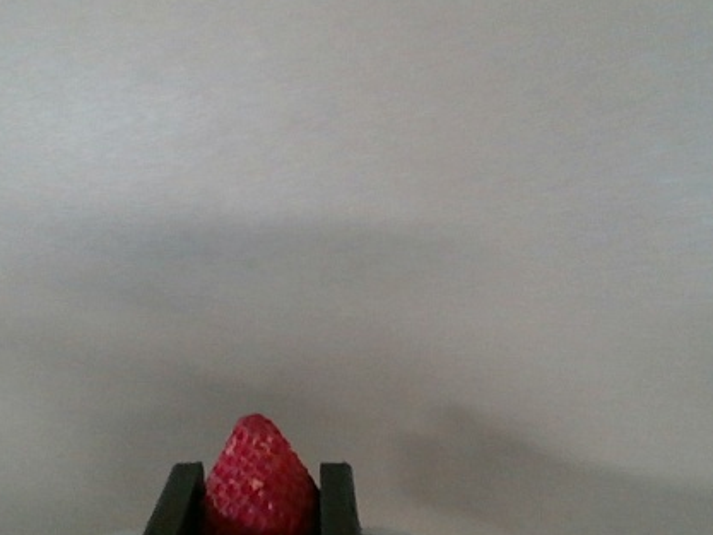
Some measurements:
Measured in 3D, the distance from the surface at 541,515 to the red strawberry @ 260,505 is 12 centimetres.
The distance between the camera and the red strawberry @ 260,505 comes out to 14 centimetres.
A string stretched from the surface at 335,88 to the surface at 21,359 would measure 18 centimetres.
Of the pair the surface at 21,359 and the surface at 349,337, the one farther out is the surface at 21,359.
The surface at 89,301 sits 26 centimetres from the camera.
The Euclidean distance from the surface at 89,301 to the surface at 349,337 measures 11 centimetres.
